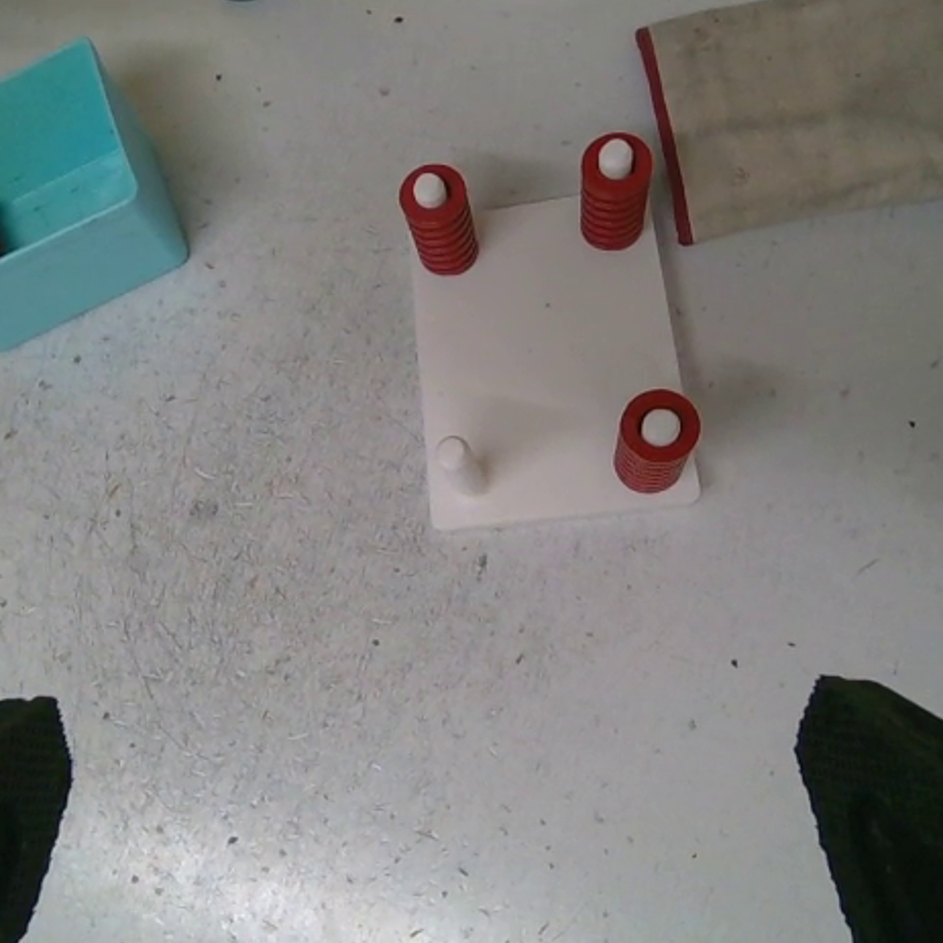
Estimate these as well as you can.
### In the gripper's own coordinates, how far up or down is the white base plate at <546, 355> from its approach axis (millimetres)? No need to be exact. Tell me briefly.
It's 54 mm down in the gripper's frame.

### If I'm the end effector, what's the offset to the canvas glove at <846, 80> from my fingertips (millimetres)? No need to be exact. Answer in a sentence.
The arm brings its fingertips to the canvas glove at <846, 80> by translating the gripper 203 mm to the right, 64 mm up and 352 mm forward.

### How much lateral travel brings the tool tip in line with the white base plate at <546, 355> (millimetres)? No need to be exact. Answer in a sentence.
The arm's lateral step to align the jaws with the white base plate at <546, 355> is 59 mm to the right.

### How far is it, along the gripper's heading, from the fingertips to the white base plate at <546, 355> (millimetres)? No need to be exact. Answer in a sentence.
For the fingertips to be even with the white base plate at <546, 355>, the arm must advance 287 mm.

